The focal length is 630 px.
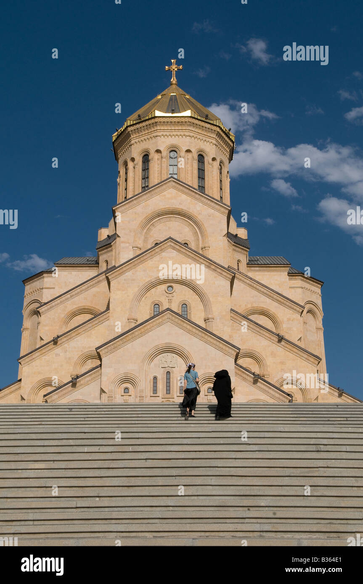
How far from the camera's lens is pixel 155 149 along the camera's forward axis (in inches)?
1399

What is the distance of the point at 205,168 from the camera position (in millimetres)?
35812

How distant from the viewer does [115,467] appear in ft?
40.1

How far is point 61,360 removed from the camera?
26188mm

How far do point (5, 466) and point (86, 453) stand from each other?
158 centimetres

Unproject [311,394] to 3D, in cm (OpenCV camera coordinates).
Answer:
(536, 422, 2608)

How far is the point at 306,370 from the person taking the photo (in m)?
26.7

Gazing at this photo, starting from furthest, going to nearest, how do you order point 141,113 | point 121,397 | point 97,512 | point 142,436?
point 141,113, point 121,397, point 142,436, point 97,512

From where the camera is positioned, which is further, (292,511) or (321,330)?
(321,330)

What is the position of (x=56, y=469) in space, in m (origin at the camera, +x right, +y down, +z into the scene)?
(-2.41, 3.42, 12.23)

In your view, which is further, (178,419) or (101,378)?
(101,378)

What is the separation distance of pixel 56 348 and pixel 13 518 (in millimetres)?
15780

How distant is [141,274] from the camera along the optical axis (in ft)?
87.6

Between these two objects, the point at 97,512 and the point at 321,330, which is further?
the point at 321,330

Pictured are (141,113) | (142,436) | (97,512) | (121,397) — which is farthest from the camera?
(141,113)

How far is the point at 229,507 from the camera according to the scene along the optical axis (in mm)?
11125

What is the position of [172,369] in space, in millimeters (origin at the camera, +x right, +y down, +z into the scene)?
(-339, 2825, 23234)

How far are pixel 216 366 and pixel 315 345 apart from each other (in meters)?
15.5

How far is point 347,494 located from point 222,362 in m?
11.9

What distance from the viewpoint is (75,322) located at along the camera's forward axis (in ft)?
104

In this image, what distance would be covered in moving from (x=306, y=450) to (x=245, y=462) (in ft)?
4.44

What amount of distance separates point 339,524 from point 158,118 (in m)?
29.0

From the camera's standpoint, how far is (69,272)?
3672 cm
